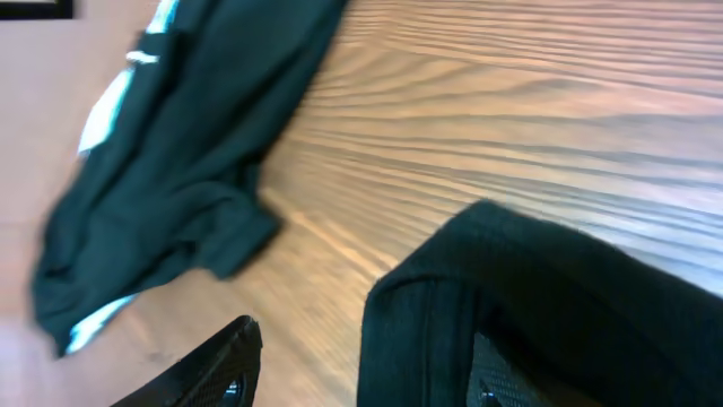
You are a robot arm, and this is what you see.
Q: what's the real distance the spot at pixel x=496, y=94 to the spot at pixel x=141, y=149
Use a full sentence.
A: The 3D distance between the spot at pixel x=496, y=94 and the spot at pixel x=141, y=149 comes to 0.355 m.
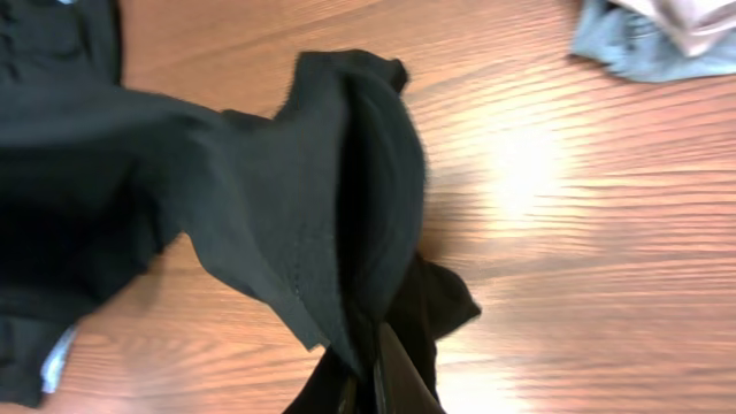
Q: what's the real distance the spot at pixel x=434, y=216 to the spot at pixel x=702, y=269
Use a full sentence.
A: The 3D distance between the spot at pixel x=434, y=216 and the spot at pixel x=702, y=269 comes to 0.225 m.
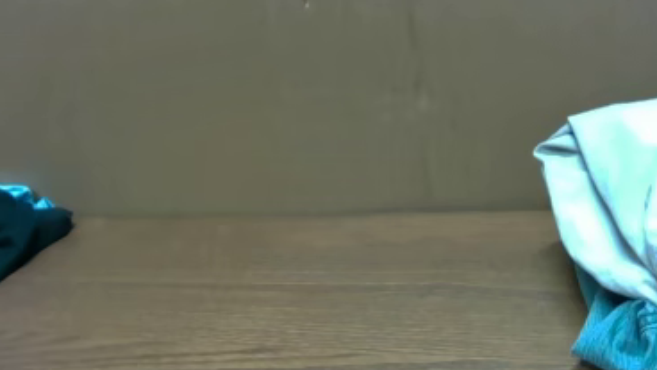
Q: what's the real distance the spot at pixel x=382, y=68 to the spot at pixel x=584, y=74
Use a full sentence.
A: The 3D distance between the spot at pixel x=382, y=68 and the spot at pixel x=584, y=74 comes to 0.193 m.
